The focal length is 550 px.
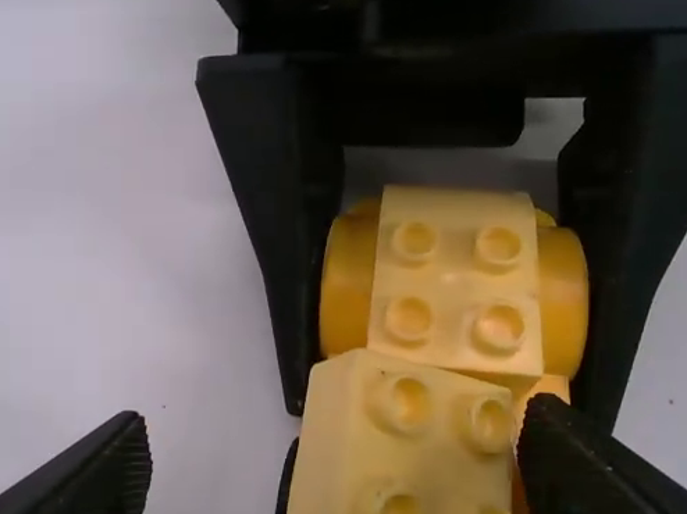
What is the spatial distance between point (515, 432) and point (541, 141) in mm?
103

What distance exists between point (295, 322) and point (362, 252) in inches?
0.82

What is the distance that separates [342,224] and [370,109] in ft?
0.117

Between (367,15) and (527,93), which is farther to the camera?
(527,93)

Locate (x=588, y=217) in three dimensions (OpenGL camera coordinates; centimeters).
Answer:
(5.5, 0.9, -12.3)

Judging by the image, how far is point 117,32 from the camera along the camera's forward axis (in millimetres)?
207

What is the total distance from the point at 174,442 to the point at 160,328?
0.031 metres

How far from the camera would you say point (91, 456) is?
0.237 ft

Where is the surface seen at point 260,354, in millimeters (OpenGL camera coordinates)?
(-22, -26, -144)

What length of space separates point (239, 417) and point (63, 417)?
47 millimetres

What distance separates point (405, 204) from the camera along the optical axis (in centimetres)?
11.5

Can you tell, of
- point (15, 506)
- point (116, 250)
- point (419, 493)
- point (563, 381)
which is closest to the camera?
point (15, 506)

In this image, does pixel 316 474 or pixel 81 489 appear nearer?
pixel 81 489

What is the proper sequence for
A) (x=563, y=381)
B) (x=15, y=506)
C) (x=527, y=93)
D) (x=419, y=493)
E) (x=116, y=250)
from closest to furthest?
1. (x=15, y=506)
2. (x=419, y=493)
3. (x=563, y=381)
4. (x=527, y=93)
5. (x=116, y=250)

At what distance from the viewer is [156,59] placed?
198mm

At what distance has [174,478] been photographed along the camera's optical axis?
0.131m

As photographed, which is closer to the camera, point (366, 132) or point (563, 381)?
point (563, 381)

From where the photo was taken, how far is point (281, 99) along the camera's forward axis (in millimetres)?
101

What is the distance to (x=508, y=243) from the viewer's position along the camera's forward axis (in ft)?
0.356

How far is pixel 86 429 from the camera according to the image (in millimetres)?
138

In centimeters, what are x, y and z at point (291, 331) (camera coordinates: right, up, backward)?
(-1.1, -1.6, -11.7)

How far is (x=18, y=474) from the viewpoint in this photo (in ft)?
0.440
